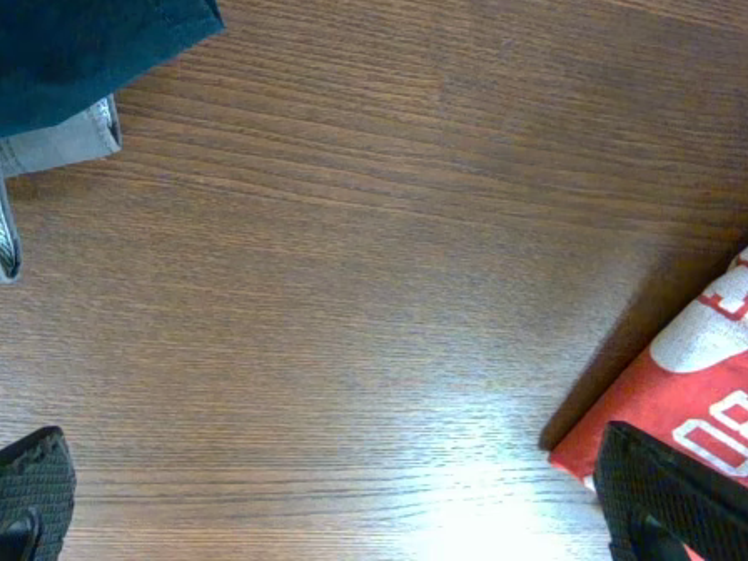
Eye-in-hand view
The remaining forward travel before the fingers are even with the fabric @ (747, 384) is 14 centimeters.
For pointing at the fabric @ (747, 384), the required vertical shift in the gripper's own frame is down.
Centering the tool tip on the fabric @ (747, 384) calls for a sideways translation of 20 centimeters to the right.
